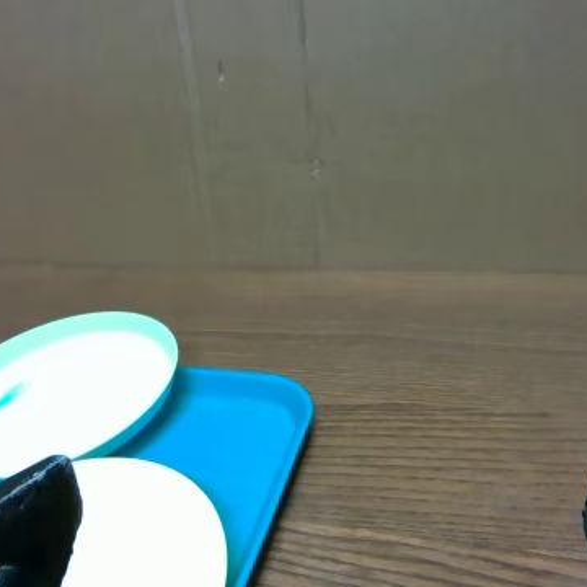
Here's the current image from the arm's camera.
The light blue plate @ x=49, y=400 - right of the hand or not?
No.
Measure the gap from the fingertips to the tray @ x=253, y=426. Report lengths in centimeters. Number only.
30.7
What is the projected distance from the fingertips to the light blue plate along the approach direction? Report lengths in centimeters. Number only.
28.0
